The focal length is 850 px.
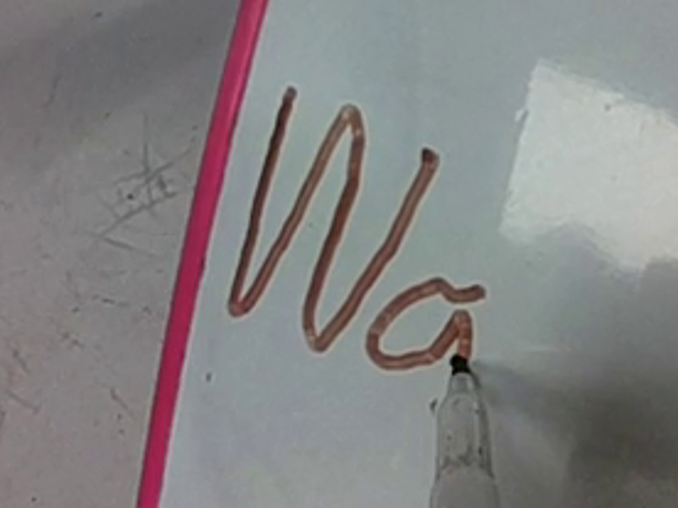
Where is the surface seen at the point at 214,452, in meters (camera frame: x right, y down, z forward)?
(-0.027, 0.042, 0.178)

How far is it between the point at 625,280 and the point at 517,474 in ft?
0.137

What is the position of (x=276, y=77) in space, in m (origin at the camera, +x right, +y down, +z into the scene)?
(-0.012, -0.033, 0.157)

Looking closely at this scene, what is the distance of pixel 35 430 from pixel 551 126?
25.5 centimetres

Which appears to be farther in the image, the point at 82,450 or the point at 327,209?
the point at 82,450

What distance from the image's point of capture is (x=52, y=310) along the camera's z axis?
0.355 m

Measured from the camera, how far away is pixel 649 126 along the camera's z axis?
0.422ft

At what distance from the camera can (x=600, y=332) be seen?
0.139 metres

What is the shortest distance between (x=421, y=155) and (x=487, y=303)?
2.8 cm

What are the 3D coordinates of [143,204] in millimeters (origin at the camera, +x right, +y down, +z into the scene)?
(-91, -22, 389)

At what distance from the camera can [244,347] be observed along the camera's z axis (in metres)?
0.170

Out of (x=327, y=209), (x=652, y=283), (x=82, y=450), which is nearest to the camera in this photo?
(x=652, y=283)

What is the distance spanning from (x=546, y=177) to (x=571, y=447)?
4.8 cm

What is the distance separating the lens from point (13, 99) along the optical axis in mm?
451

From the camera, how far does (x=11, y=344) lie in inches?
13.55

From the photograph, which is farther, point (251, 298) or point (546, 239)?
point (251, 298)

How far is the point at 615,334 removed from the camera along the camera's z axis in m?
0.137

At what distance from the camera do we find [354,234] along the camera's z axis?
155mm

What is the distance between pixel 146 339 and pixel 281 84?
0.207 m

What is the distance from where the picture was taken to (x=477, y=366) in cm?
14.9

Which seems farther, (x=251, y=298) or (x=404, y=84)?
(x=251, y=298)

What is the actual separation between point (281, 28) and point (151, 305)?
0.219 metres

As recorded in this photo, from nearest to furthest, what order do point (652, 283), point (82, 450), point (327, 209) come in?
point (652, 283) < point (327, 209) < point (82, 450)
